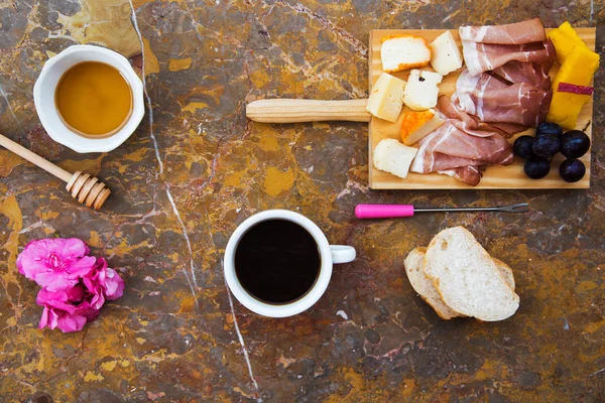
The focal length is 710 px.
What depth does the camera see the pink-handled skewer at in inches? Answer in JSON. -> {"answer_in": 22.6}
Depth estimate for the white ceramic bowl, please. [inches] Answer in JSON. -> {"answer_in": 21.6}
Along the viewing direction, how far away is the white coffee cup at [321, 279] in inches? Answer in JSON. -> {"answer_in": 20.3}
